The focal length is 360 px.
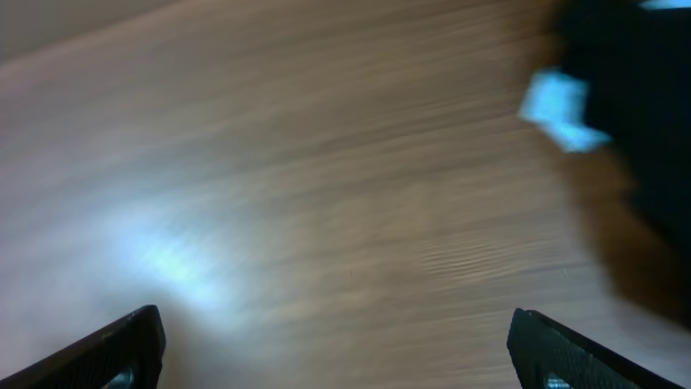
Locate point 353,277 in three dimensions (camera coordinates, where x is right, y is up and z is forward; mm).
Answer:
(8, -77, 336)

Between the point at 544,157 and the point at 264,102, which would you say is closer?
the point at 544,157

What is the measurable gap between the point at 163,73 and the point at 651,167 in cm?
48.4

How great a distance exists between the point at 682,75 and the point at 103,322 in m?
0.570

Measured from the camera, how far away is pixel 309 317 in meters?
0.336

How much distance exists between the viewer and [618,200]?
0.310 m

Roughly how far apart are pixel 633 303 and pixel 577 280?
0.045m

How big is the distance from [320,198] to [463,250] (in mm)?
142

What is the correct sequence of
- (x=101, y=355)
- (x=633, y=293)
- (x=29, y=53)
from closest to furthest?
1. (x=101, y=355)
2. (x=633, y=293)
3. (x=29, y=53)

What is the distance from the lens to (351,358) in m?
0.324

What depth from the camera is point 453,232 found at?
1.077 ft

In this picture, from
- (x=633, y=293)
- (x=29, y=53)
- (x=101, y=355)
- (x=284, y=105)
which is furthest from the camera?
(x=29, y=53)

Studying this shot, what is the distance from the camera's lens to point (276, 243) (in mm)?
354

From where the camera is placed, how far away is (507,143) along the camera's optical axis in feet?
1.097

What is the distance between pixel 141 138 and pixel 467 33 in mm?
368

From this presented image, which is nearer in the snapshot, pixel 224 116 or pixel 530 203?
pixel 530 203

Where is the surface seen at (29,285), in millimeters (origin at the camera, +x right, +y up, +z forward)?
(-349, -100, 393)

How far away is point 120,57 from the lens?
427 millimetres

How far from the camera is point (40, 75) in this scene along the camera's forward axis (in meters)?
0.443

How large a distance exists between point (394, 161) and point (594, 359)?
29.0 centimetres

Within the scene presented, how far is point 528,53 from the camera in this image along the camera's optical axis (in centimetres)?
34.5

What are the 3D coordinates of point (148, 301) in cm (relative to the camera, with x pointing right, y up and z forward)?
(-20.2, -11.0, 36.6)

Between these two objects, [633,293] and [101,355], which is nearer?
[101,355]
